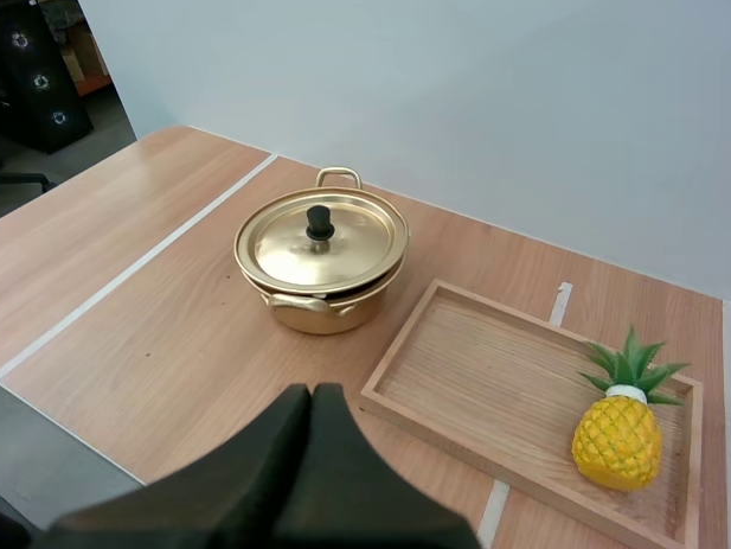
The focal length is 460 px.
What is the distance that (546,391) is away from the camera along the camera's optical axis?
1.348 feet

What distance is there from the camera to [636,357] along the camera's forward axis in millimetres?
369

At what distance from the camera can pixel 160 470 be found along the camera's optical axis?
366 millimetres

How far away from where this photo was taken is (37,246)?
0.554 m

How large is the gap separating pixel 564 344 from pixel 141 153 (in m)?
0.649

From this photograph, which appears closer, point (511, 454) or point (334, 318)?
point (511, 454)

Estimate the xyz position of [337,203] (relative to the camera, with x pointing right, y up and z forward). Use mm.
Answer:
(-31, 78, 505)

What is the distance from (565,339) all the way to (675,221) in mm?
180

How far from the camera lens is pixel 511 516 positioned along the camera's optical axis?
13.56 inches

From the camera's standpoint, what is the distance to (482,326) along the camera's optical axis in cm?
46.3

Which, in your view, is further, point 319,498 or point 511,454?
point 511,454

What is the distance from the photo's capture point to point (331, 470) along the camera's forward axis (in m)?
0.071

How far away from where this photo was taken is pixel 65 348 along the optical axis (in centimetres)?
44.9

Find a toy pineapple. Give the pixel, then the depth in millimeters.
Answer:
[617, 440], 321 millimeters

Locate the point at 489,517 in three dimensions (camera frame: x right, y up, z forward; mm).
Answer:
(94, -184, 343)

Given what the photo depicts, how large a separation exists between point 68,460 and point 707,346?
4.286ft

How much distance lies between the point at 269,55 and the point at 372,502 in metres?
0.628

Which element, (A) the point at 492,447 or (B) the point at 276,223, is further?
(B) the point at 276,223
